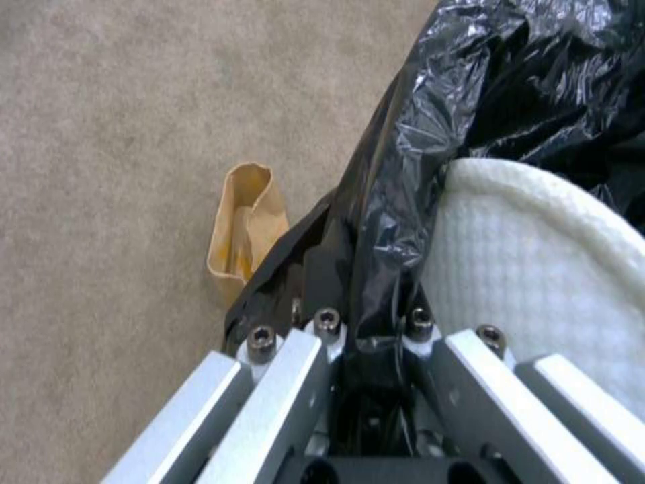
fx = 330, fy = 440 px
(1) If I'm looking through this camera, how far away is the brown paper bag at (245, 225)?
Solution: 50.6 centimeters.
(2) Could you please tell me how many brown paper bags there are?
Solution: There is one brown paper bag.
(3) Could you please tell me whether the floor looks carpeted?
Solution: Yes, it does.
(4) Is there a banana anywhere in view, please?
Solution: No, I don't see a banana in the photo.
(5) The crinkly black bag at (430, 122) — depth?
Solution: 11.3 centimeters.
